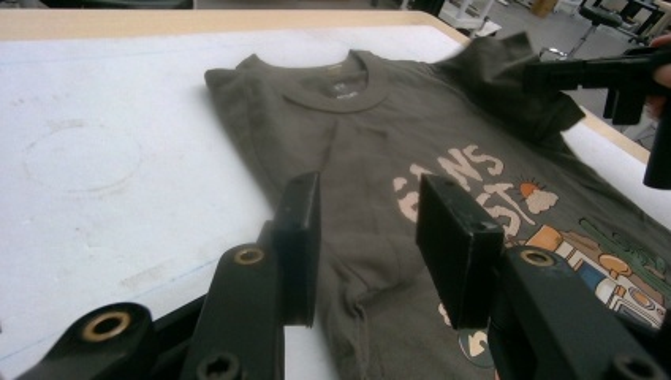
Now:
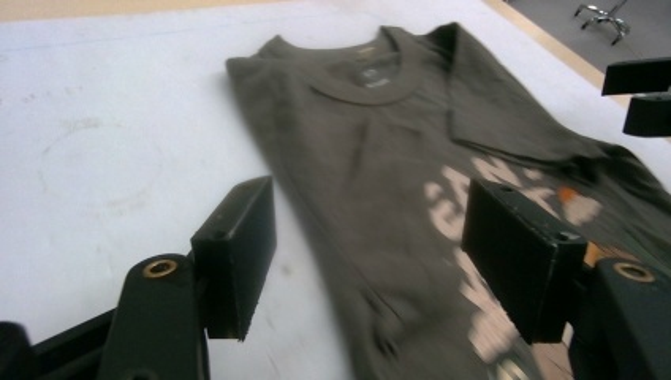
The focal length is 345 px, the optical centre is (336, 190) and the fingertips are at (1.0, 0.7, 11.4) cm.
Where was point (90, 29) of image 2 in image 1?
[79, 48]
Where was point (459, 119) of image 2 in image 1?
[423, 125]
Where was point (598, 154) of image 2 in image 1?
[554, 153]
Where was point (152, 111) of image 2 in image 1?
[135, 115]
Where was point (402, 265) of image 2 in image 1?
[369, 242]
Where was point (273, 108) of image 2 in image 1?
[247, 109]
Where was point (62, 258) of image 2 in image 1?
[42, 236]
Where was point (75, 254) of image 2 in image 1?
[54, 232]
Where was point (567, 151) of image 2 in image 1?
[527, 153]
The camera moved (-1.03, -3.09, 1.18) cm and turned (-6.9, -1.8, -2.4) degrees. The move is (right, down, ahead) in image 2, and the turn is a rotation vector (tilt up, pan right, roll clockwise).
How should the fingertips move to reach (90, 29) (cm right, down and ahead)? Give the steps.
In image 1: (79, 48)
Lens distortion: small
Without the rotation = (79, 48) rotated by (6.9, 1.8, 2.4) degrees = (88, -10)
Disparity in y = -10 - 29 = -39 px
Pixels from centre = -10 - 190 = -200 px
Depth = (focal length * move down - pixels from centre * move ahead) / disparity = (345 * (-3.09) - (-200) * 1.18) / (-39) = (-1066.05 - (-236)) / (-39) = -830.05 / (-39) = 21.3 cm
Right of the camera ~ -15.3 cm
Down from the camera ~ -10.1 cm
Offset = (right, down, depth) - fingertips = (-15.3, -10.1, 21.3) - (1.0, 0.7, 11.4) = (-16.3, -10.8, 9.9) cm
Between the fingers? no
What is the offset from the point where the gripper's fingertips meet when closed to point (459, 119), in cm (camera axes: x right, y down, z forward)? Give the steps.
In image 1: (423, 125)
Lens distortion: small
Without the rotation = (423, 125) rotated by (6.9, 1.8, 2.4) degrees = (441, 84)
Disparity in y = 84 - 119 = -35 px
Pixels from centre = 84 - 190 = -106 px
Depth = (focal length * move down - pixels from centre * move ahead) / disparity = (345 * (-3.09) - (-106) * 1.18) / (-35) = (-1066.05 - (-125.08)) / (-35) = -940.97 / (-35) = 26.9 cm
Right of the camera = (x - centre x) * depth / focal length = (459 - 336) * 26.9 / 345 = 9.6 cm
Down from the camera = (y - centre y) * depth / focal length = (119 - 190) * 26.9 / 345 = -5.5 cm
Offset = (right, down, depth) - fingertips = (9.6, -5.5, 26.9) - (1.0, 0.7, 11.4) = (8.6, -6.2, 15.5) cm
Between the fingers? no
